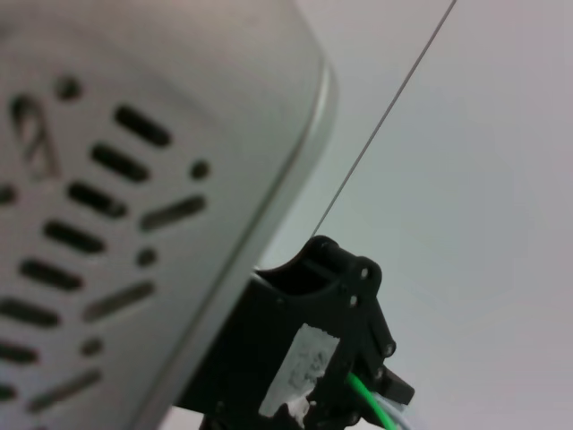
Tell me the distance from the viewpoint to the point at (457, 71). Reply in plain English.
The point at (457, 71) sits about 0.480 m away.

Find the depth of the point at (440, 349). Reply in plain English.
It's 0.451 m away.

How much distance lies between the point at (332, 323) and the point at (458, 13), point to point? Reply in plain English.
Estimated: 0.408 m.

What's the distance to the point at (458, 13) from the camera position? Reply in plain English.
Estimated at 0.488 m.

In this picture, how far from the camera is the point at (346, 193)? Reply in plain English.
0.540 m, roughly.

